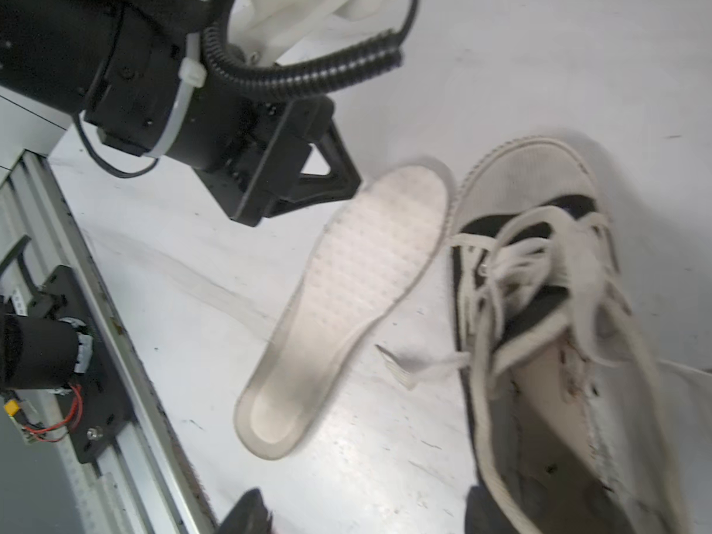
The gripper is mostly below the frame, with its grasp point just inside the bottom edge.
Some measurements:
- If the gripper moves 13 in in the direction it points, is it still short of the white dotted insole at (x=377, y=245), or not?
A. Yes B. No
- B.
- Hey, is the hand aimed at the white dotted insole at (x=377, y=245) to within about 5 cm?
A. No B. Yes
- B.
